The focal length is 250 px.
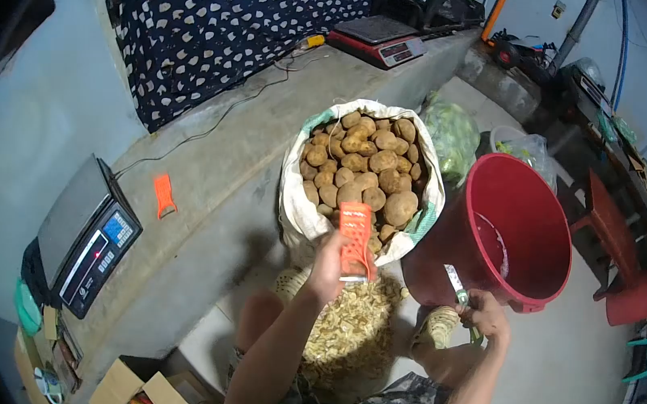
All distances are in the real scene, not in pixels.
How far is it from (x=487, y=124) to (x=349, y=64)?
46.44 inches

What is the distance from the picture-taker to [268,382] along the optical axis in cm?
30.5

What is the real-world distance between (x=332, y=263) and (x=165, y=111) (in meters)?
0.708

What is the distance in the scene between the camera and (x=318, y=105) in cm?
70.8

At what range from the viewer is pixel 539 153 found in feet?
3.419

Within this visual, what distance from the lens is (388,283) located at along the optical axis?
0.916 metres

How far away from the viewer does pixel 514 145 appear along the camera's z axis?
1.118 m

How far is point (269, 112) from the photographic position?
69.4 centimetres

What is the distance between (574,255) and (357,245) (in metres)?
1.488

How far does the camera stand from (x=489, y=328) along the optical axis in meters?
0.318

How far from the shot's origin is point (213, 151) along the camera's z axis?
2.023 feet

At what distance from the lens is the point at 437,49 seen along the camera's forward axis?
1.033m

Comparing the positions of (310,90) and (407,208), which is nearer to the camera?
(407,208)

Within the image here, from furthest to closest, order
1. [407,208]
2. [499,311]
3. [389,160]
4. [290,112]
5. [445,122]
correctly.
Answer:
[445,122], [290,112], [389,160], [407,208], [499,311]

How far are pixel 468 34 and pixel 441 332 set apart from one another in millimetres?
2036

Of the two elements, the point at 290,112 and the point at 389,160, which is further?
the point at 290,112

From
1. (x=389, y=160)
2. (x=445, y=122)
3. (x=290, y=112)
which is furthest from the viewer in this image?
(x=445, y=122)

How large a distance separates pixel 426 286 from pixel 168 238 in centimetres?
86.5

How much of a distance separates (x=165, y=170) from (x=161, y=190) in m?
0.066

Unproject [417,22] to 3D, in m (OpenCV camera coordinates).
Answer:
(0.414, -0.861, 0.879)

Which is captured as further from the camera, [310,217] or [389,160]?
[389,160]

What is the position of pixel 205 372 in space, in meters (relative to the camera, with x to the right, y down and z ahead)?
(-0.465, 0.630, 0.690)

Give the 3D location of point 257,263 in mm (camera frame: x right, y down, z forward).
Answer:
(-254, 231, 910)
